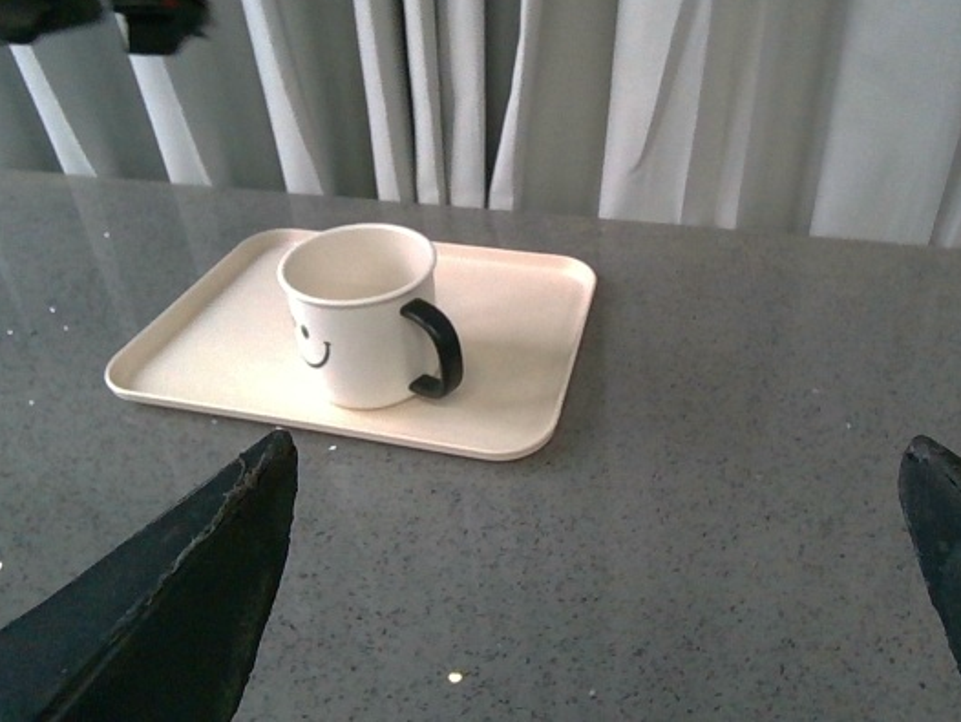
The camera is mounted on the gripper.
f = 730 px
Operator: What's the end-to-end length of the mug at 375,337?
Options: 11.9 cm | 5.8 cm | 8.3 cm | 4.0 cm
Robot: 11.9 cm
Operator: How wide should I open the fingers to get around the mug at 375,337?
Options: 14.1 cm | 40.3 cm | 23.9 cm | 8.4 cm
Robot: 8.4 cm
